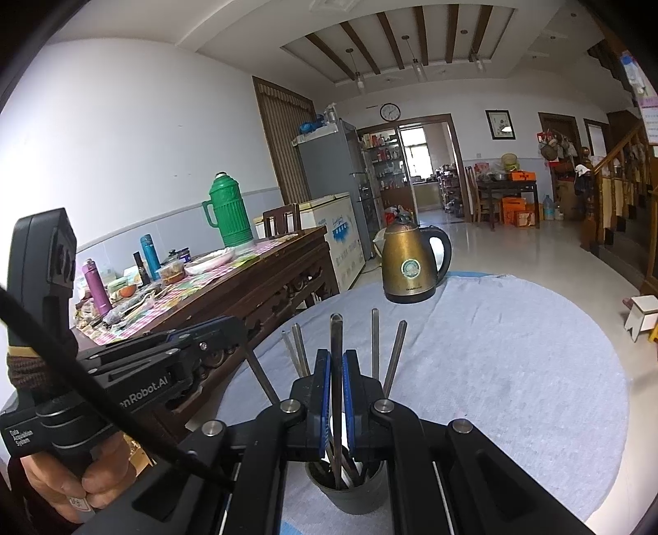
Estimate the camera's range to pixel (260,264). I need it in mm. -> 666 mm
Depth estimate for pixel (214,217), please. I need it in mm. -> 1633 mm
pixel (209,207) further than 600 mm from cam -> yes
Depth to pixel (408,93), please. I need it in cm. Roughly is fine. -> 320 cm
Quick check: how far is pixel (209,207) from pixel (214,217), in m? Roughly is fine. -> 0.09 m
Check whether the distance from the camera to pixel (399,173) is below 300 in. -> yes
